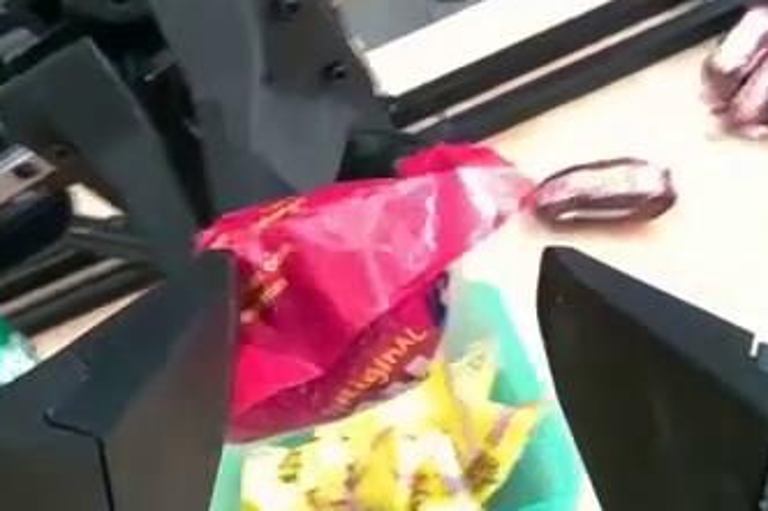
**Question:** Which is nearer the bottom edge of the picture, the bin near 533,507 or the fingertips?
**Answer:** the bin near 533,507

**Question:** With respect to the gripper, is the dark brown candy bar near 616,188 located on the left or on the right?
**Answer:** right

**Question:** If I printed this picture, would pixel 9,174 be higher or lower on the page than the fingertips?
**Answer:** higher

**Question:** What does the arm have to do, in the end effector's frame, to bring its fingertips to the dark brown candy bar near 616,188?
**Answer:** right 0.170 metres, down 0.134 metres, forward 0.339 metres

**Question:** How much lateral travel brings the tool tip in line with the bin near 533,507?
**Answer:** right 0.080 metres

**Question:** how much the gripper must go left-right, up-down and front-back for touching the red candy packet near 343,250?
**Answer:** left 0.009 metres, up 0.009 metres, back 0.009 metres

